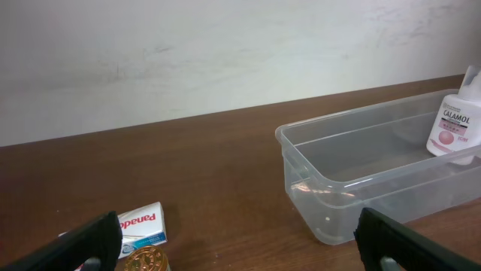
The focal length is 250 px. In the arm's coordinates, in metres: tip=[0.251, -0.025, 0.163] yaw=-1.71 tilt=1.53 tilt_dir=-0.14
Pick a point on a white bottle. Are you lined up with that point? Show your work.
White bottle: pixel (455, 135)
Where the gripper would land, going straight down: below the image
Gap right in the image ~ 0.316 m
Gap up in the image ~ 0.254 m
Image right, in the arm's axes = (cos(yaw), sin(yaw)) = (cos(-1.71), sin(-1.71)) = (-0.139, -0.990)
Image up, in the arm's axes = (-sin(yaw), cos(yaw)) = (0.990, -0.139)
Move = gap right * image right + gap up * image up = 0.316 * (-0.139, -0.990) + 0.254 * (0.990, -0.139) = (0.208, -0.348) m
Goal = tip + move = (0.251, -0.025) + (0.208, -0.348) = (0.459, -0.373) m
Distance to move = sqrt(0.208**2 + (-0.348)**2) = 0.405 m
Lined up (within 0.02 m)? 0.405 >= 0.02, so no
